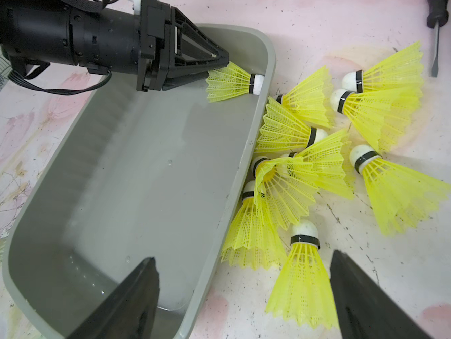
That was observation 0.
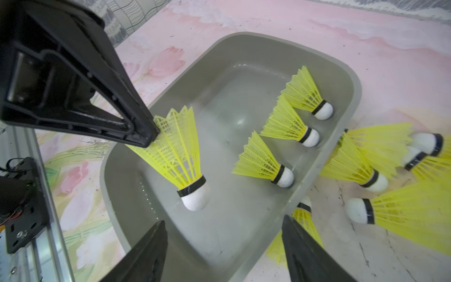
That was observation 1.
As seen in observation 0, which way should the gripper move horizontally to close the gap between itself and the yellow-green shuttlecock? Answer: Right.
